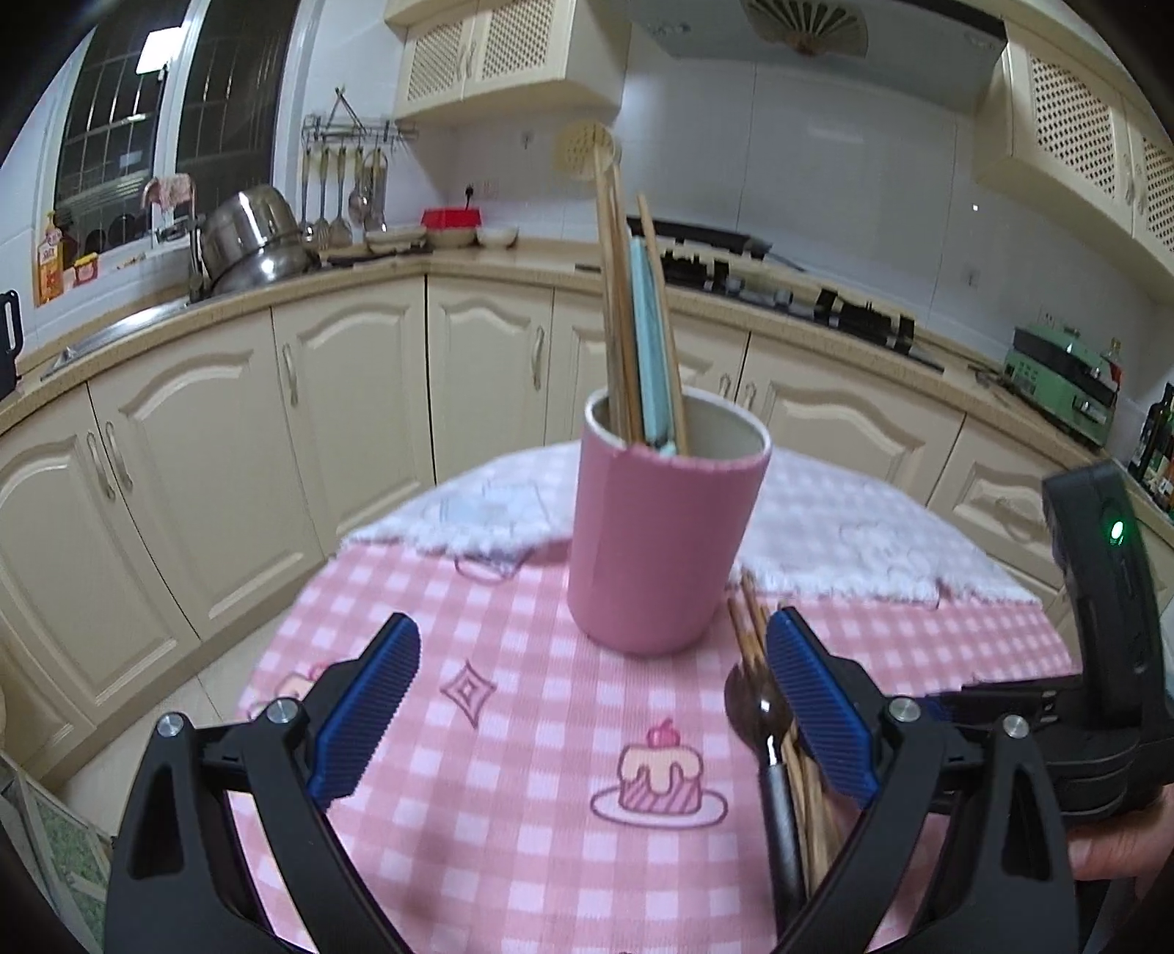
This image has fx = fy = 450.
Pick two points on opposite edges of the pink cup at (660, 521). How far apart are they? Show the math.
Actual span ~ 7.2 cm
Edges: (575, 512), (744, 530)
Span in the image = sqrt((744 - 575)**2 + (530 - 512)**2) = 170 px
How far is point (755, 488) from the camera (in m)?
0.173
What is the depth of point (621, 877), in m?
0.120
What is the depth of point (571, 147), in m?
1.173
